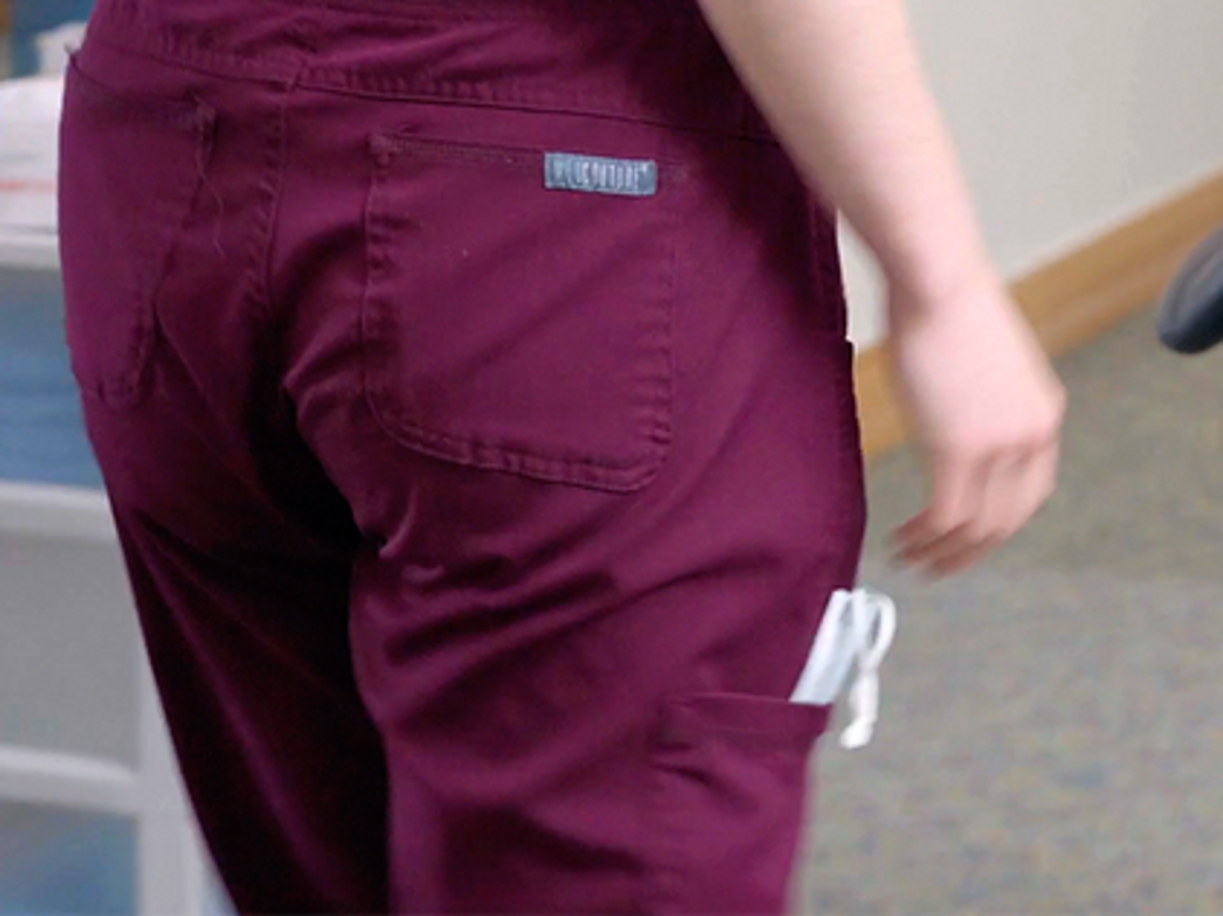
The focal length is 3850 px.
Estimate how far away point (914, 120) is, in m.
1.64
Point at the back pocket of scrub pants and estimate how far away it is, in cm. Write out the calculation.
Location: (526, 302)
Edges: (497, 149), (560, 482)
Size in the image = sqrt((560 - 497)**2 + (482 - 149)**2) = 339 px
True size ~ 14.8 cm
Depth = focal length * true size / size in the image = 3850 * 14.8 / 339 = 168.1 cm
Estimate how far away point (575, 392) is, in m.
1.68
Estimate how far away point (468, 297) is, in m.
1.68
